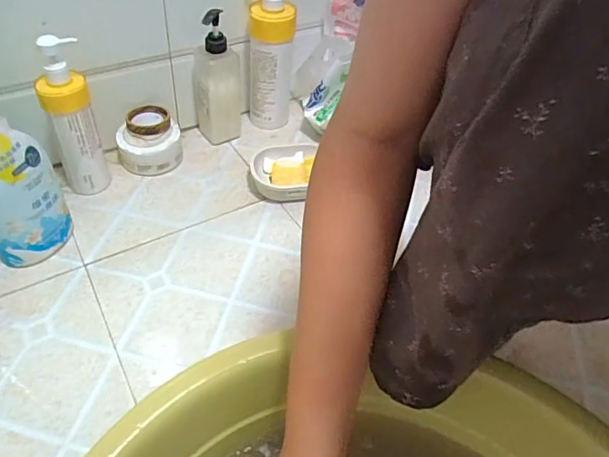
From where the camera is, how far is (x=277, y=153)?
0.805 metres

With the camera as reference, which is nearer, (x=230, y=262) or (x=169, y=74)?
(x=230, y=262)

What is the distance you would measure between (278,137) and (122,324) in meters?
0.470

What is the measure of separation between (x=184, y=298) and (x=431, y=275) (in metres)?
0.417

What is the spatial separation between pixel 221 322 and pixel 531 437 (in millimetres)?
351

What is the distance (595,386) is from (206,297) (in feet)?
1.529

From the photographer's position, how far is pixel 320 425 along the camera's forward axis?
307 mm

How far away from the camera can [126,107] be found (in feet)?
2.579

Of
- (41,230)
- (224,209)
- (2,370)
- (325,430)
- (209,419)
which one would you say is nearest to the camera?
(325,430)

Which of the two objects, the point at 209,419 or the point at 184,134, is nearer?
the point at 209,419

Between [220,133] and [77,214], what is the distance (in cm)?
29.7

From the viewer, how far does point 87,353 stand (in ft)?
1.822

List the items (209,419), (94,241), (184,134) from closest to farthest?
1. (209,419)
2. (94,241)
3. (184,134)

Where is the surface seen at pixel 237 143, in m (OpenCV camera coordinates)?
(-0.122, -0.155, 0.868)

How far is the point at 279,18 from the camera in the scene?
0.787 meters

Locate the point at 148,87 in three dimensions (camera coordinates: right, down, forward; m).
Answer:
(-0.263, -0.237, 0.784)

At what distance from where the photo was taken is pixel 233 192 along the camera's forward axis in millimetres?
779

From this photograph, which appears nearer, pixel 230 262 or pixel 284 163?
pixel 230 262

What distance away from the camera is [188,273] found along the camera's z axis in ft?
2.143

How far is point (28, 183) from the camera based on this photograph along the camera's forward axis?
56.5 centimetres

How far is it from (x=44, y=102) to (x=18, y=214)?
0.509 ft

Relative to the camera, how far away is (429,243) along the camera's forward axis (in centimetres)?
26.7

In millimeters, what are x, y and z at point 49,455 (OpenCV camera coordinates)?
(-256, 228, 480)
